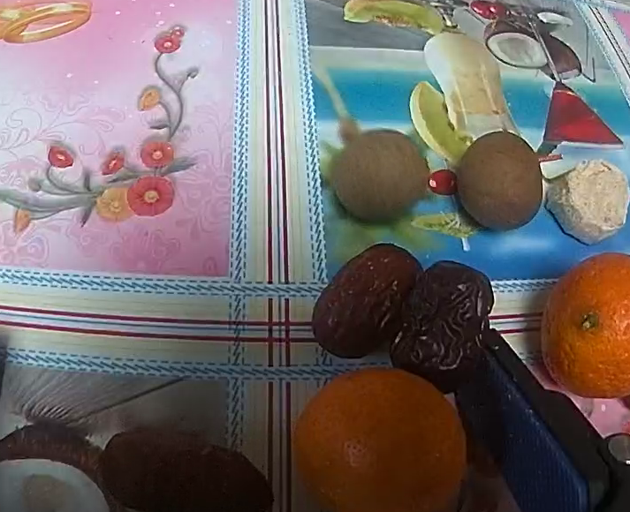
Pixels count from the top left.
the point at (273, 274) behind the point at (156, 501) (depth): 30 millimetres
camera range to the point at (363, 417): 90 millimetres
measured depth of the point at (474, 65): 175 millimetres
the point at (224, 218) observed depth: 134 millimetres
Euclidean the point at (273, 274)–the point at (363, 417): 49 millimetres
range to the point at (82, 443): 103 millimetres
